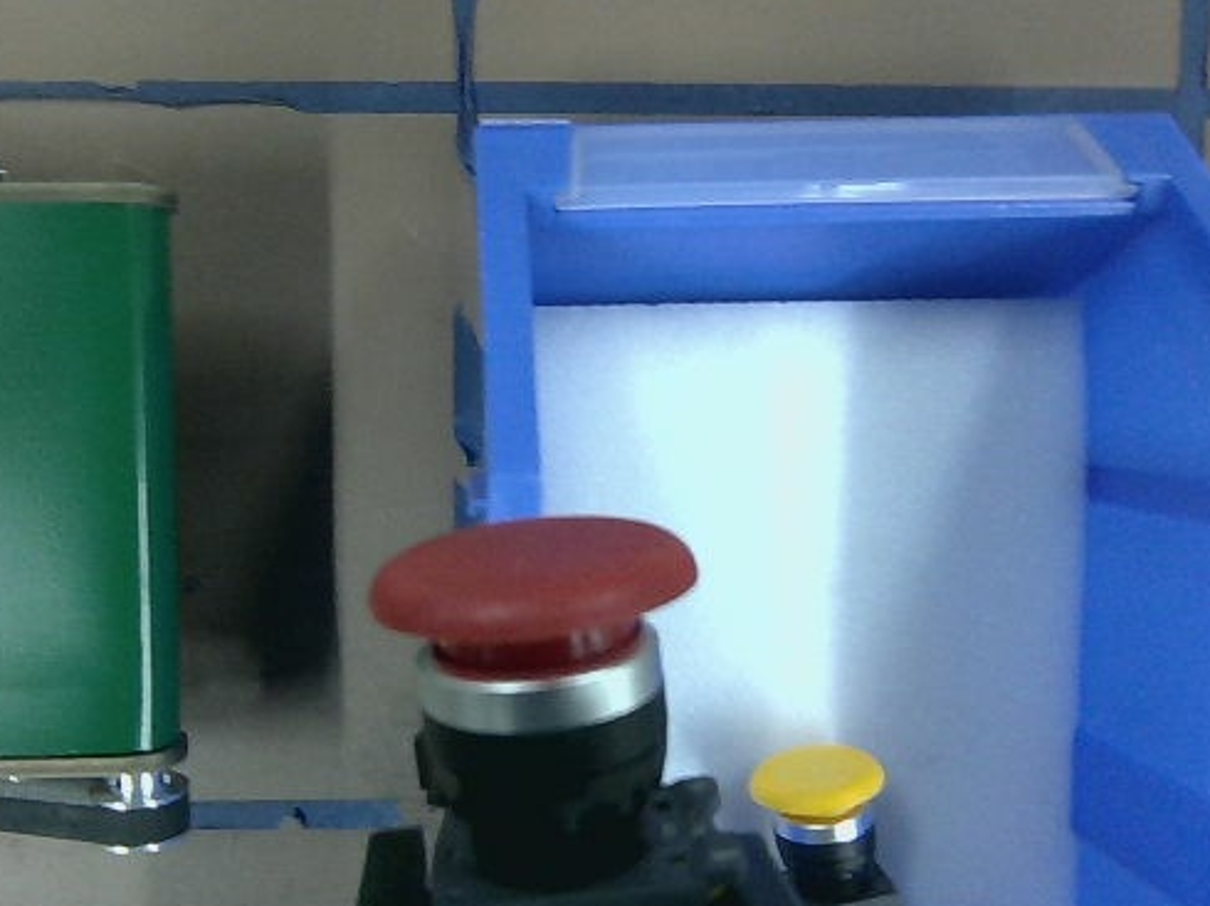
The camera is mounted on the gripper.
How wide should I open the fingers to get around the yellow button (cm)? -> 4
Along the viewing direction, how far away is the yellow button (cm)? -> 34
